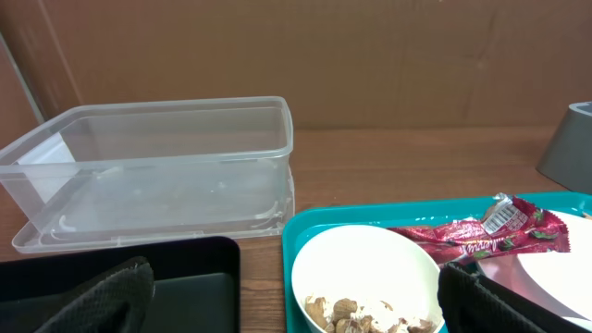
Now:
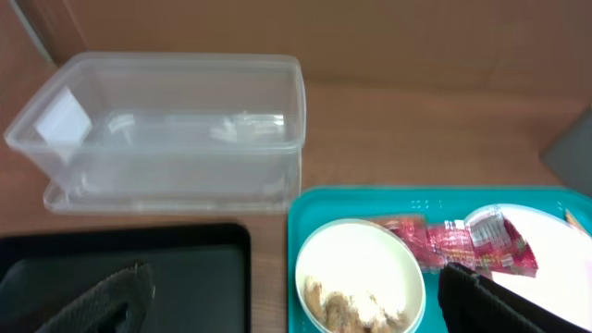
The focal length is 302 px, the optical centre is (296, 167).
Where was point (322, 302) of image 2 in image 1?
[326, 314]
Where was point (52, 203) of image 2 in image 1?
[21, 245]
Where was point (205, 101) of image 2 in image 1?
[195, 142]
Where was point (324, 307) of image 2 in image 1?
[329, 318]
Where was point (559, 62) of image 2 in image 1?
[527, 90]
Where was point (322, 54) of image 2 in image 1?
[307, 100]
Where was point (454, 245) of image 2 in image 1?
[467, 237]
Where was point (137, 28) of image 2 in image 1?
[133, 90]
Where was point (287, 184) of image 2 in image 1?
[280, 210]
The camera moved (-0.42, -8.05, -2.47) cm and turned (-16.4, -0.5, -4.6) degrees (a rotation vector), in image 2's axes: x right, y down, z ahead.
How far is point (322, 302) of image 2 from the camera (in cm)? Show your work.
In image 1: (326, 314)
Lens distortion: small
With the camera's turn undone = (326, 314) rotated by (16.4, 0.5, 4.6) degrees = (318, 220)
Disparity in y = 220 − 302 = -82 px
Pixels from centre = 220 − 167 = 53 px
Depth = (focal length × move down − pixels from centre × move ahead) / disparity = (302 × (-8.05) − 53 × (-2.47)) / (-82) = (-2431.1 − (-130.91)) / (-82) = -2300.19 / (-82) = 28.1 cm
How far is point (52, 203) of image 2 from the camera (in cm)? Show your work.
In image 1: (21, 245)
Lens distortion: small
With the camera's turn undone = (21, 245) rotated by (16.4, 0.5, 4.6) degrees = (30, 135)
Disparity in y = 135 − 203 = -68 px
Pixels from centre = 135 − 167 = -32 px
Depth = (focal length × move down − pixels from centre × move ahead) / disparity = (302 × (-8.05) − (-32) × (-2.47)) / (-68) = (-2431.1 − 79.04) / (-68) = -2510.14 / (-68) = 36.9 cm
